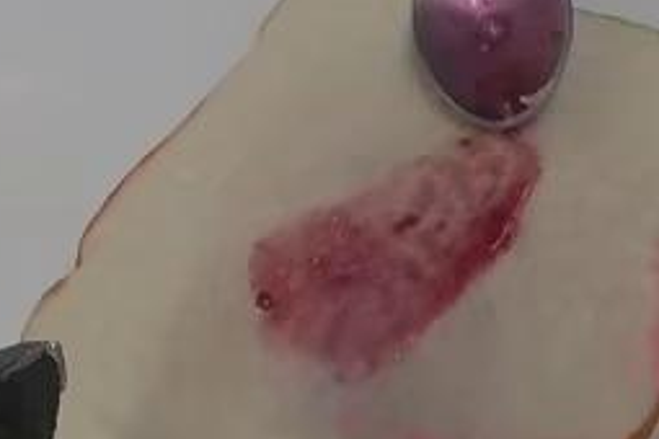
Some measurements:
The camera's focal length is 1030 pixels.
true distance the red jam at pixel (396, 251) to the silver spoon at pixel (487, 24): 0.04 m
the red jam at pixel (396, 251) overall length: 0.05 m
